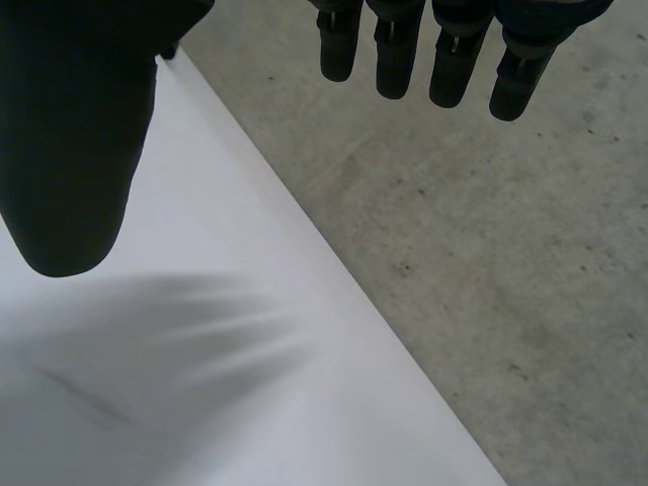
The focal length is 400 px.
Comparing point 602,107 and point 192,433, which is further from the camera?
point 602,107

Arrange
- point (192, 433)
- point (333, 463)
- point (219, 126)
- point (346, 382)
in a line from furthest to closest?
point (219, 126)
point (346, 382)
point (333, 463)
point (192, 433)

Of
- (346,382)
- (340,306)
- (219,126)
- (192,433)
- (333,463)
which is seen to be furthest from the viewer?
(219,126)

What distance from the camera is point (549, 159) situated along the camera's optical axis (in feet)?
1.83

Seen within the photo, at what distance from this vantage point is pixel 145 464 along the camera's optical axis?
0.486 ft

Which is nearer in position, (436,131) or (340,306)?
(340,306)

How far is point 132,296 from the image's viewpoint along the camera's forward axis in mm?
203

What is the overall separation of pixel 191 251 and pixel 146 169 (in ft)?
0.27

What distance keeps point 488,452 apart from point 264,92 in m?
0.68

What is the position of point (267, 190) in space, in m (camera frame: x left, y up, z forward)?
(0.075, 0.070, 0.572)

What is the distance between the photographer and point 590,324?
0.52 metres

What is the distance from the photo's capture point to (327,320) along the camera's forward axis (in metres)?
0.41

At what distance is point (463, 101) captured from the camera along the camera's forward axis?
605 millimetres

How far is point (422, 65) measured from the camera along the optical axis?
2.071ft

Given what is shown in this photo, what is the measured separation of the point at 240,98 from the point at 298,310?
1.718 ft

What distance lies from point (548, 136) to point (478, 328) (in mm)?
291

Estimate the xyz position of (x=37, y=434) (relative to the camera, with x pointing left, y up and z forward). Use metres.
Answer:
(0.091, -0.063, 0.128)

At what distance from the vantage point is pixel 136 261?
22.5cm

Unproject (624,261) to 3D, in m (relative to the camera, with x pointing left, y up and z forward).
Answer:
(-0.397, -0.029, 0.516)

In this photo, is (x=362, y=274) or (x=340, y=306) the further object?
(x=362, y=274)

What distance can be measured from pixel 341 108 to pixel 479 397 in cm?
49.7

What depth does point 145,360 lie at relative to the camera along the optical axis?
0.597 ft

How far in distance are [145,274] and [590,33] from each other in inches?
25.78
